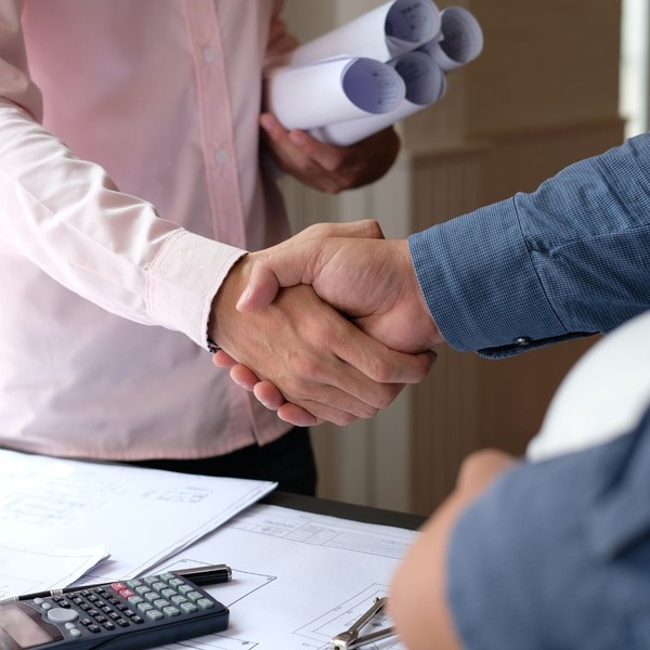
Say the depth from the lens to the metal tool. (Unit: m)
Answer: ~1.12 m
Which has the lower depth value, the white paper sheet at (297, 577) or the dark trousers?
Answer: the white paper sheet
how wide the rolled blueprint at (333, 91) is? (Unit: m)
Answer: ~0.07 m
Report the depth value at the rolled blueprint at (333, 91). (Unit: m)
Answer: ~1.55 m
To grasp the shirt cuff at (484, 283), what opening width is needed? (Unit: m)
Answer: ~0.11 m
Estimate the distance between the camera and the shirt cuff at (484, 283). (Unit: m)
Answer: ~1.38 m
